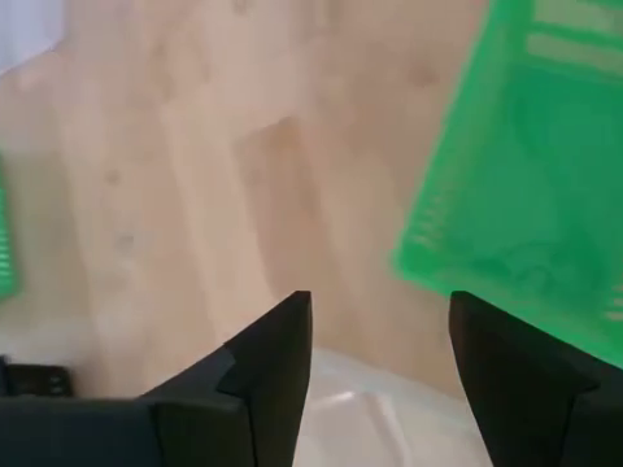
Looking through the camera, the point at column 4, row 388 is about 10.1 in away.
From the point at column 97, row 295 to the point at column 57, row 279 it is 1.6 in.
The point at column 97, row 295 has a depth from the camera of 12.4 in.
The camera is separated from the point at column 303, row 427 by 9.7 in.
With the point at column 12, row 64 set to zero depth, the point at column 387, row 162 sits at -4.9 in.
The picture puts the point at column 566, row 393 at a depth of 2.2 in.
